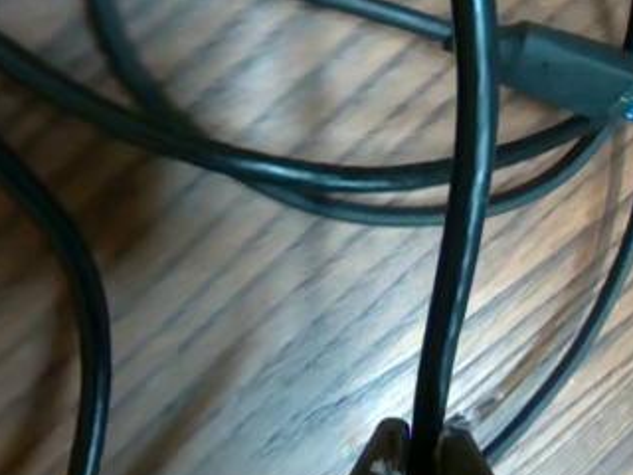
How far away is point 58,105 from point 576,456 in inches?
5.72

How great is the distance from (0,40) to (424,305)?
3.48 inches

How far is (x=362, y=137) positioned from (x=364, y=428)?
63 mm

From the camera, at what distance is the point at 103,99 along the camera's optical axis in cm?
11.0

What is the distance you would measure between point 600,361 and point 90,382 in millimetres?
117

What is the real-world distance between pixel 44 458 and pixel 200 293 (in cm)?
3.9

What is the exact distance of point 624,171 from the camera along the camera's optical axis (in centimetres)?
14.3

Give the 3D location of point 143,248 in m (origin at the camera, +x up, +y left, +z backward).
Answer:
(-0.002, 0.029, -0.118)

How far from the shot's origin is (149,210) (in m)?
0.12

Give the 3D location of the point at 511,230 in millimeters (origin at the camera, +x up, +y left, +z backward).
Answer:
(2, -43, -138)

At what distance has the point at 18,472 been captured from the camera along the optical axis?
123mm

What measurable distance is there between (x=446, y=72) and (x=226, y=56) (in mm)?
42

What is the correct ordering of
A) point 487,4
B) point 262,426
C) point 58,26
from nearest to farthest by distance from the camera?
1. point 487,4
2. point 58,26
3. point 262,426

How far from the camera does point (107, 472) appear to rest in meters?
0.13

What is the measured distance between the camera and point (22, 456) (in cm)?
12.3

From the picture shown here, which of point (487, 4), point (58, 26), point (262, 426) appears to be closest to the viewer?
point (487, 4)

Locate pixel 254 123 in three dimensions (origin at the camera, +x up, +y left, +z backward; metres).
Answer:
(0.020, 0.010, -0.117)

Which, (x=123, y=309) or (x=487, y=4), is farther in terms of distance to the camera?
(x=123, y=309)

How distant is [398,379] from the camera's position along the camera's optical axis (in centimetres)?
14.0

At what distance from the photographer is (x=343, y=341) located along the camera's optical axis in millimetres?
134

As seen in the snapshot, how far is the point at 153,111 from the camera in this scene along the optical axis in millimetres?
112

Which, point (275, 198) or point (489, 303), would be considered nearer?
point (275, 198)
